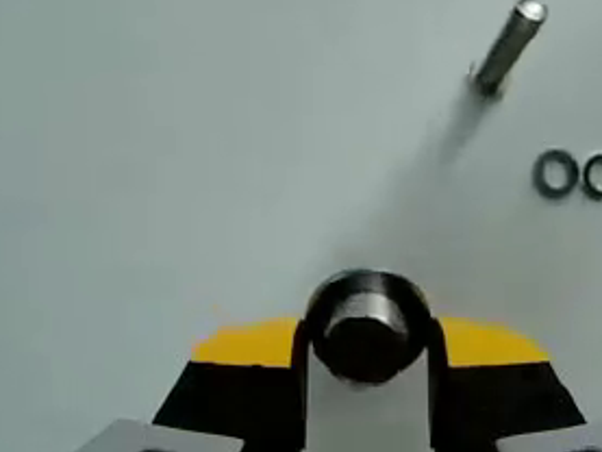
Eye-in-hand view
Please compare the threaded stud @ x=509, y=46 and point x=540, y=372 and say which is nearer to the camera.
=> point x=540, y=372
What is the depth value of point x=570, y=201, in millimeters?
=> 156
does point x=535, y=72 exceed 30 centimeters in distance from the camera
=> no
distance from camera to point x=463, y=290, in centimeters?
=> 16.2
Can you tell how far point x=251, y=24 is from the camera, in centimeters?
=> 17.9
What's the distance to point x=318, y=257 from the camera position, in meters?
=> 0.170
